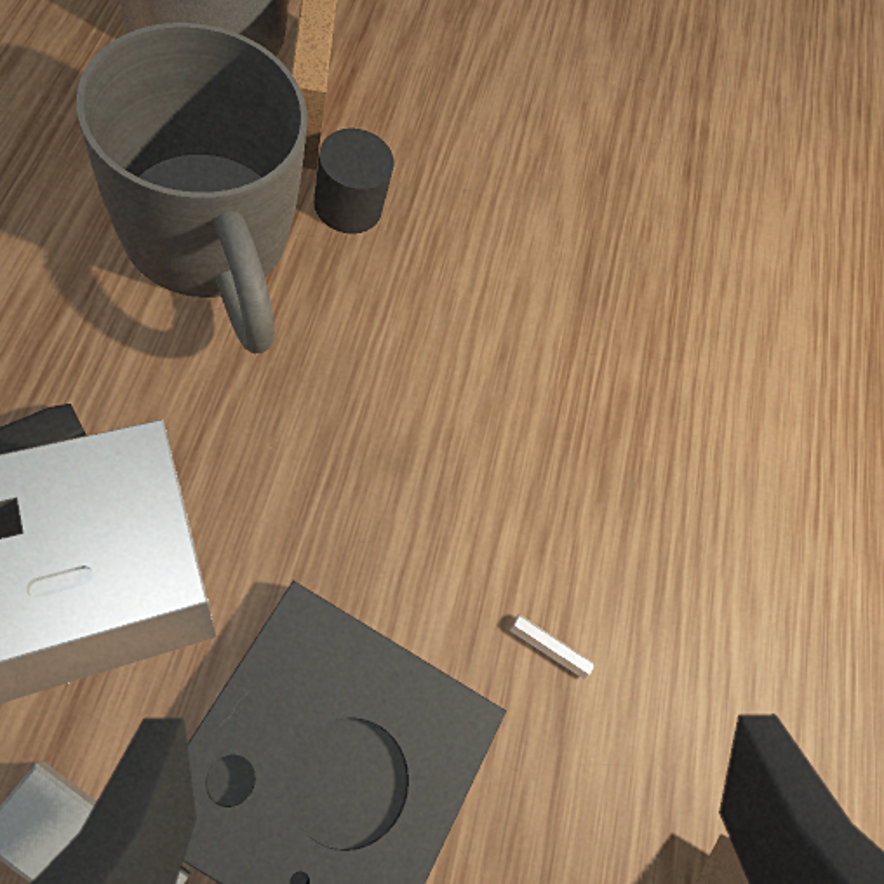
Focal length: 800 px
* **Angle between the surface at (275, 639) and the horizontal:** 0 degrees
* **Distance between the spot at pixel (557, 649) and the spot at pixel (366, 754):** 7.5 cm
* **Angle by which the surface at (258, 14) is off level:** 88 degrees
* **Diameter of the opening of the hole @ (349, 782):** 3.7 cm
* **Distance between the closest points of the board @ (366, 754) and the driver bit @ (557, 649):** 2.6 cm
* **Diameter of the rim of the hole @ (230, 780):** 1.4 cm
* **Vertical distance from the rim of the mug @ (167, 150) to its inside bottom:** 6.1 cm
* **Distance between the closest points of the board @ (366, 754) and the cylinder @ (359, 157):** 14.8 cm
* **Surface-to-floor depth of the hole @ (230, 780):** 0.8 cm
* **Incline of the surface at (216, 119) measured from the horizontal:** 86 degrees
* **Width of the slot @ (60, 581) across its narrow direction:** 0.5 cm
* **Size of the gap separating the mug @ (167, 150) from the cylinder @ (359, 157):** 1.1 cm
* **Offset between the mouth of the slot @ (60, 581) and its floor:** 0.3 cm
